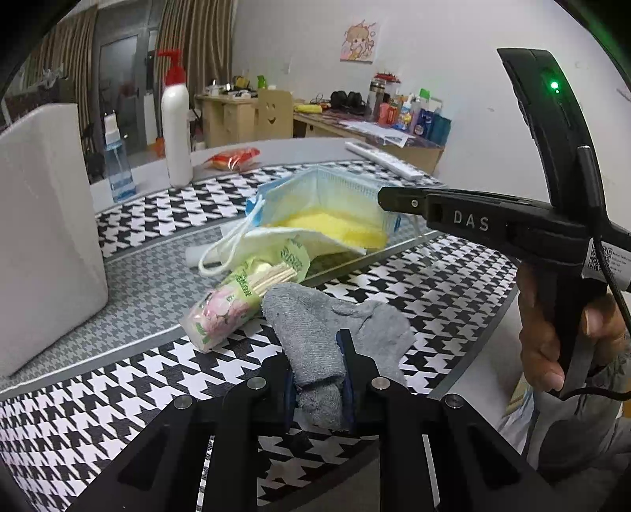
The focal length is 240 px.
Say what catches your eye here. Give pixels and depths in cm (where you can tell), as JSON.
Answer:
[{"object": "worktop", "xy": [434, 284], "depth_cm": 21.3}, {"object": "grey sock", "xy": [327, 327]}]

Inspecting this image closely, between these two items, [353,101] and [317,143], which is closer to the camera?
[317,143]

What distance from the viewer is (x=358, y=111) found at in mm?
1083

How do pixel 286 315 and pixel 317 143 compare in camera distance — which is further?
pixel 317 143

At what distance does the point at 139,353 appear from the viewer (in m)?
0.125

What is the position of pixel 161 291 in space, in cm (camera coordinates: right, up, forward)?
(-12.3, -1.3, 16.4)

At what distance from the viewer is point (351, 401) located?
0.238 feet

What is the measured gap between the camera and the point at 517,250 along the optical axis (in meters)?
0.067

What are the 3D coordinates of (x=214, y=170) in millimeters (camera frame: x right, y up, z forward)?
(-160, 163, 331)

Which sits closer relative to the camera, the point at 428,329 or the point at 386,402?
the point at 386,402

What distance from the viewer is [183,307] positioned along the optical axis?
0.158 m

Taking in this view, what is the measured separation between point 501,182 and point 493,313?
3.156ft

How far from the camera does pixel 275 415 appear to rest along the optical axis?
6.7 cm

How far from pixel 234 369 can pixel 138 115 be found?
391.7cm

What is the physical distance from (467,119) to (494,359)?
1.123 m

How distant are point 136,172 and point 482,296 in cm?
55.0

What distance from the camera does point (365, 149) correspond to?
453mm

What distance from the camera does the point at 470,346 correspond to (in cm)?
16.6
